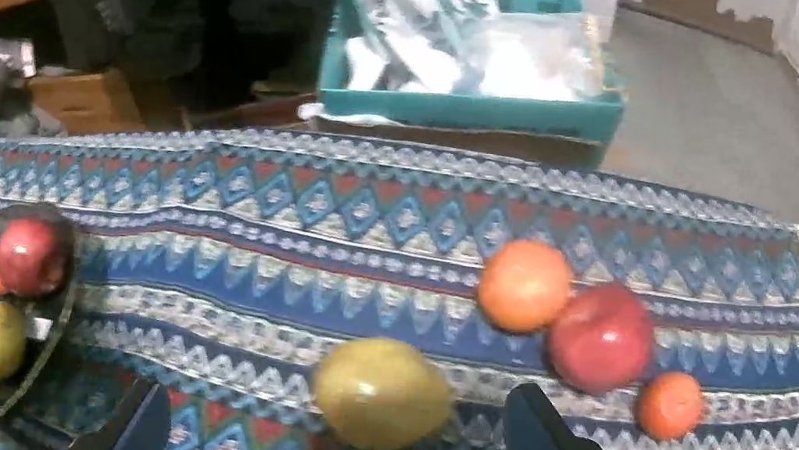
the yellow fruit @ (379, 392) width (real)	0.067 m.
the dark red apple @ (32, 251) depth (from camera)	0.344 m.
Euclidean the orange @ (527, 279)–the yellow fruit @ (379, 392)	0.121 m.
